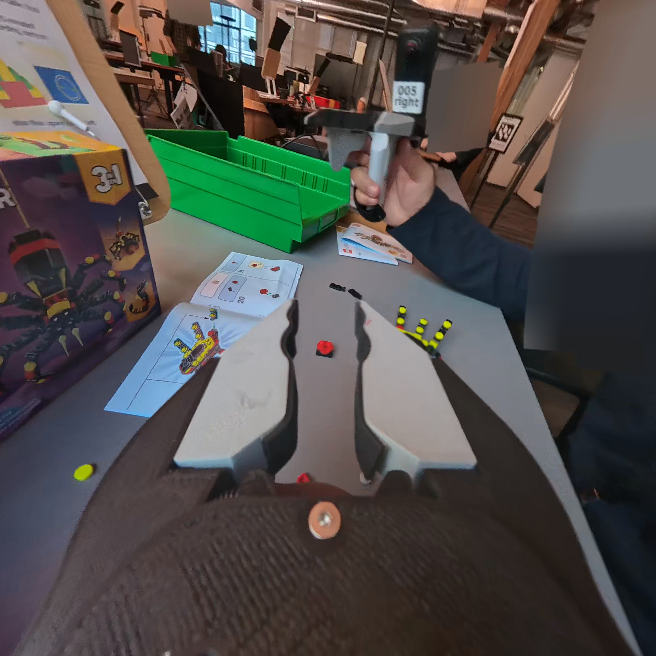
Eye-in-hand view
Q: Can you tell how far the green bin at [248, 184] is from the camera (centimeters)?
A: 37.6 cm.
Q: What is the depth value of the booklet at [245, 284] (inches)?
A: 12.9 in.
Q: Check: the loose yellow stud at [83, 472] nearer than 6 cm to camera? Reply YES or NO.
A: NO.
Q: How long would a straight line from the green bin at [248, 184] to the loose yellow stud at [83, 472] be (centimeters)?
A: 35.6 cm.
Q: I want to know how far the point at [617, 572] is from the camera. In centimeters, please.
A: 18.4 cm.
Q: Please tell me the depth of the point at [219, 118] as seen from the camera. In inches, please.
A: 28.3 in.
